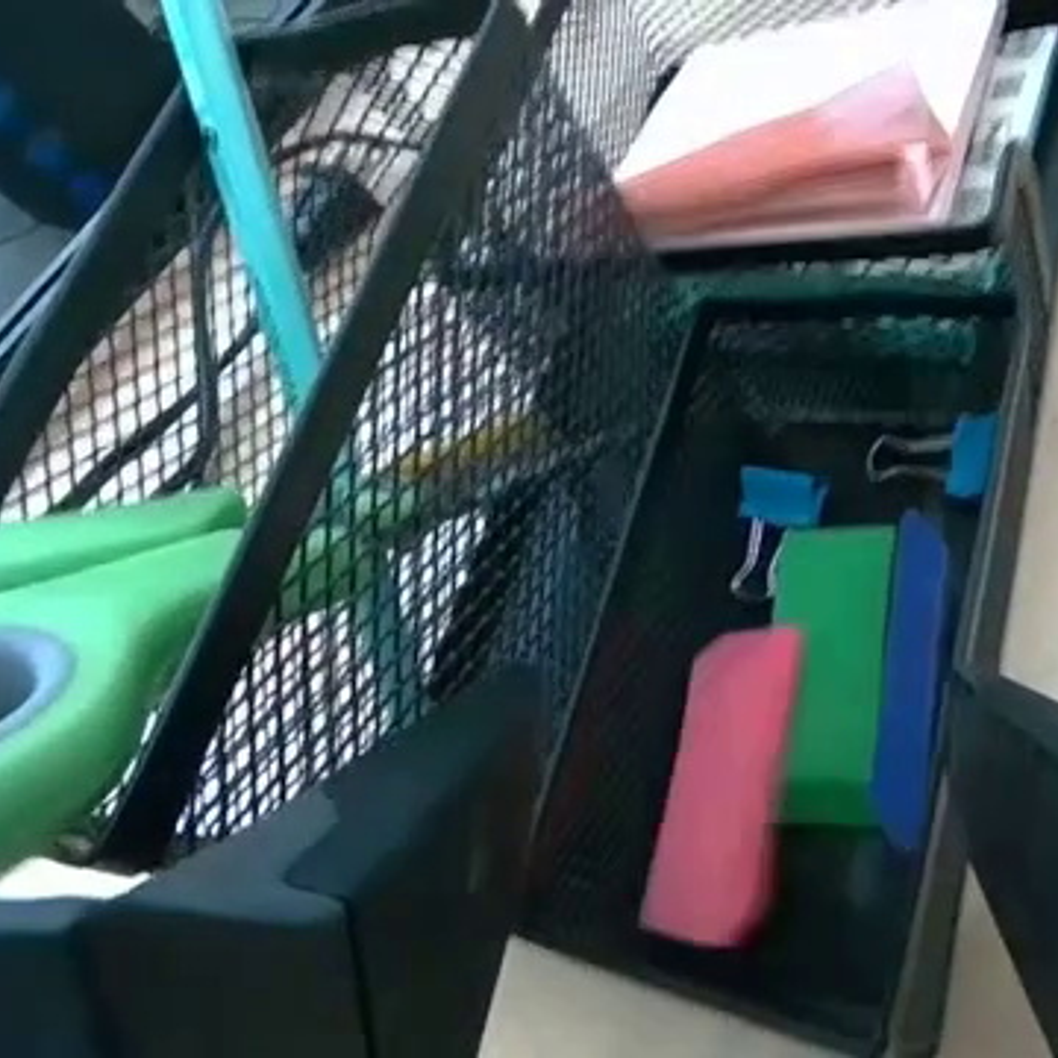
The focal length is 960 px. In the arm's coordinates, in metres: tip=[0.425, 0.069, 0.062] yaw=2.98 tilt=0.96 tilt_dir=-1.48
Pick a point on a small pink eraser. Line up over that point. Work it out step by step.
Small pink eraser: at (715, 853)
Spot straight below the gripper: (815, 806)
Gap right in the picture ~ -0.015 m
Gap up in the picture ~ -0.006 m
Picture right, in the arm's axes = (cos(yaw), sin(yaw)) = (cos(2.98), sin(2.98)) = (-0.987, 0.161)
Picture up, in the arm's axes = (-sin(yaw), cos(yaw)) = (-0.161, -0.987)
Move = gap right * picture right + gap up * picture up = -0.015 * (-0.987, 0.161) + (-0.006) * (-0.161, -0.987) = (0.016, 0.004) m
Target = tip + move = (0.425, 0.069) + (0.016, 0.004) = (0.441, 0.073) m
Length of the move = sqrt(0.016**2 + 0.004**2) = 0.016 m
Already lined up (within 0.02 m)? 0.016 < 0.02, so yes
